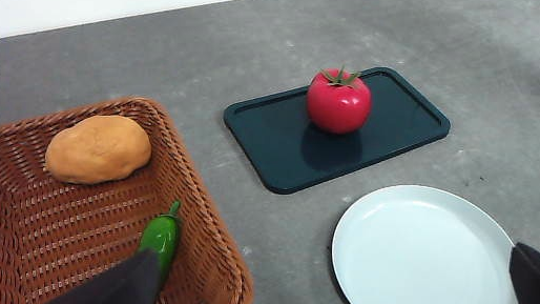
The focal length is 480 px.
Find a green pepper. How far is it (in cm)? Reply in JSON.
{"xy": [162, 232], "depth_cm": 41.9}
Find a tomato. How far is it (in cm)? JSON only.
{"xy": [338, 100], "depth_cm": 55.5}
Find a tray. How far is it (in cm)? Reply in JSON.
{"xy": [277, 143], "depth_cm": 57.6}
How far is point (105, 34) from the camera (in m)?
0.72
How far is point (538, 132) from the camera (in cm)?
65.2
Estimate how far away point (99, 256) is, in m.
0.44
